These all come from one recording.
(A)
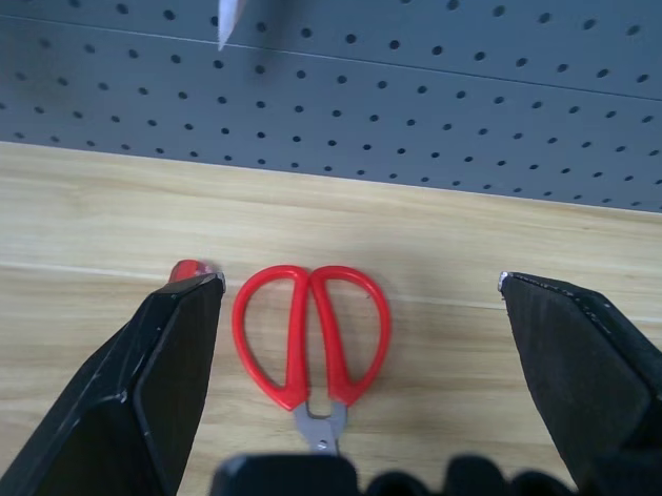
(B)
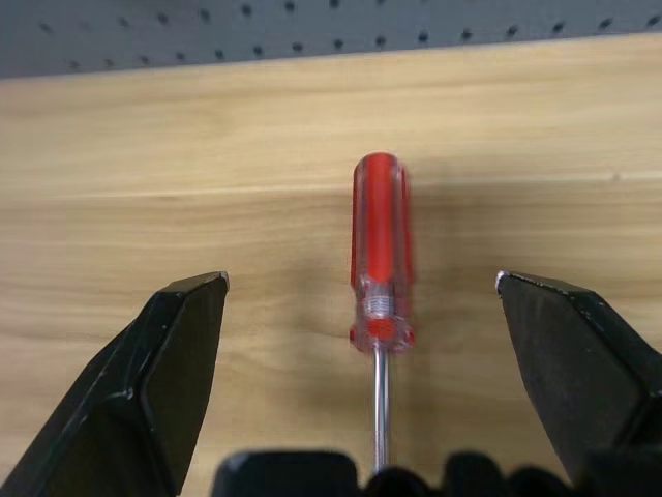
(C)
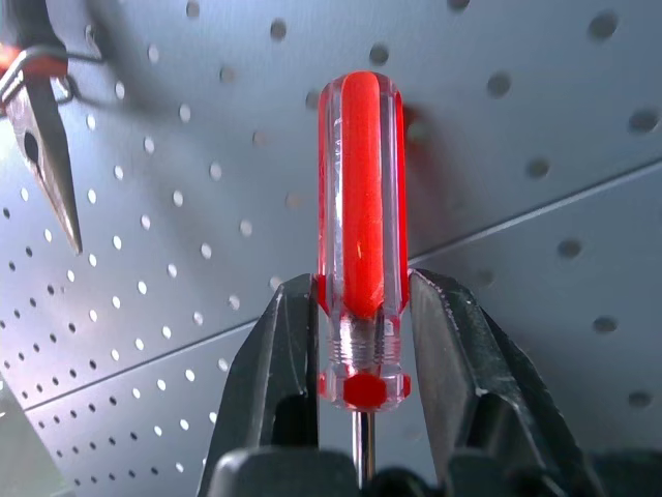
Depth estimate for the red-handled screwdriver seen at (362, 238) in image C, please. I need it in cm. 10.2 cm
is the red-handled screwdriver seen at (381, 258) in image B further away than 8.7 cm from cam yep
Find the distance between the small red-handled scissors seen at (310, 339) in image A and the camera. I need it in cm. 22.6 cm
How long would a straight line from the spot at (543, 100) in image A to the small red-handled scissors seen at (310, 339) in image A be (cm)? 19.9 cm
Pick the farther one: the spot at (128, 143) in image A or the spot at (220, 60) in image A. the spot at (128, 143) in image A
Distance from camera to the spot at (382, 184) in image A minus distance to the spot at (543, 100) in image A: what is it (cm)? 5.7 cm
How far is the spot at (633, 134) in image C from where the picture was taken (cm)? 10.5 cm
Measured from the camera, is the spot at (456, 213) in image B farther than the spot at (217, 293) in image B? yep
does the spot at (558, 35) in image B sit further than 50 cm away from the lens nope
